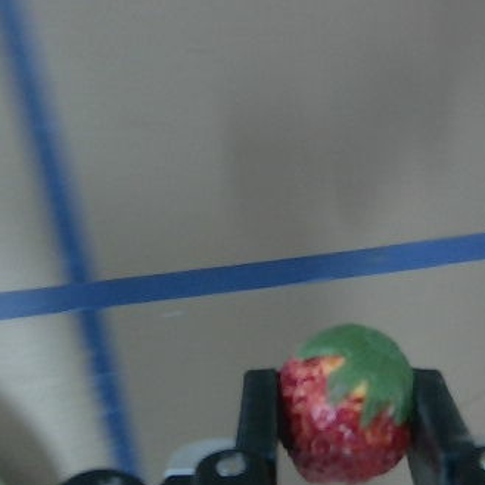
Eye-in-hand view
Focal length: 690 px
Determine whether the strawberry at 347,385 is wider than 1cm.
Yes.
